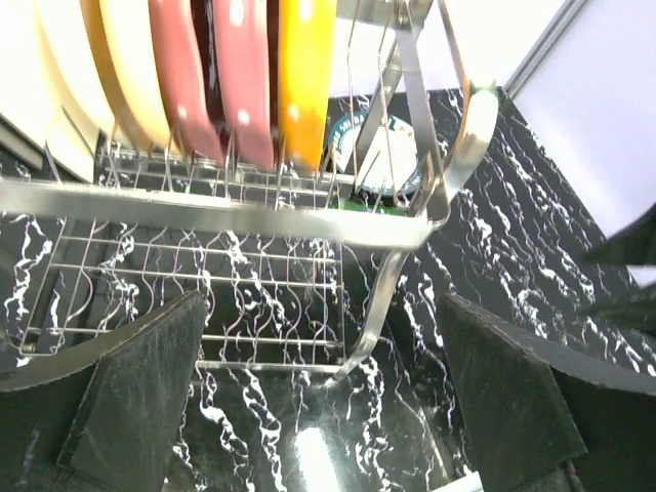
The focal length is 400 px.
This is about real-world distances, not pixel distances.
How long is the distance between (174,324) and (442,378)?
0.544 m

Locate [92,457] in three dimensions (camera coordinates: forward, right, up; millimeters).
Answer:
(75, -45, -39)

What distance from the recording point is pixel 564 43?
0.824 m

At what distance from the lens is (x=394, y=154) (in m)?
0.768

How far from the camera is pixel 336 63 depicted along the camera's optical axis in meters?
0.749

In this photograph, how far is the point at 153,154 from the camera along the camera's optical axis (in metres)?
0.240

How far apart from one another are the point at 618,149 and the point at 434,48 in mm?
408

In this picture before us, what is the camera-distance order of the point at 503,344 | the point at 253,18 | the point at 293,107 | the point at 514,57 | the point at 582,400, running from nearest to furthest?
the point at 582,400 < the point at 503,344 < the point at 253,18 < the point at 293,107 < the point at 514,57

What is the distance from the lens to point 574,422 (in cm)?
6.9

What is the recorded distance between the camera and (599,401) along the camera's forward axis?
2.47 inches

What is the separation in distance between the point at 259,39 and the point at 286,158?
0.082m

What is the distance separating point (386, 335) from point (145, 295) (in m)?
0.354

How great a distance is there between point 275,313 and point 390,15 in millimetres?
400

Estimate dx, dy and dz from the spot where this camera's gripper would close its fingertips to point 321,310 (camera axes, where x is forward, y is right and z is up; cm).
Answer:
(45.1, -1.0, -7.1)

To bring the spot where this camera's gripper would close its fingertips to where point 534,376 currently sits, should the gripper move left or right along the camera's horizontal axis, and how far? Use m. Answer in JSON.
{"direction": "right", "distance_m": 0.044}

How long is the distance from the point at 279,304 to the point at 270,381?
11.0 cm

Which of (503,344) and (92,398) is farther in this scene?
(503,344)

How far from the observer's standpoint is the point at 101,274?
1.836ft

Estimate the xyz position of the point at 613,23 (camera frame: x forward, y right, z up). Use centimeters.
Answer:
(73.2, 52.5, 41.9)

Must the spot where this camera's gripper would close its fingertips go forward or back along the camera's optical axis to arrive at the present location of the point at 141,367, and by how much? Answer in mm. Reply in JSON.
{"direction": "back", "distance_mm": 55}

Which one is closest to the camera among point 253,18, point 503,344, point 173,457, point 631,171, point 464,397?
point 503,344

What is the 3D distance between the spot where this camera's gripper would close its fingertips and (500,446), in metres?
0.074

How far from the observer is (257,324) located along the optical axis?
570 mm

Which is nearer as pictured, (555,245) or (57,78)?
(57,78)

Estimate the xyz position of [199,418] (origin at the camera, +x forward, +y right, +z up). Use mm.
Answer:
(499, -164, -212)

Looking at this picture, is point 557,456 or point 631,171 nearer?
point 557,456

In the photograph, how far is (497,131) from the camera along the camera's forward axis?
34.39 inches
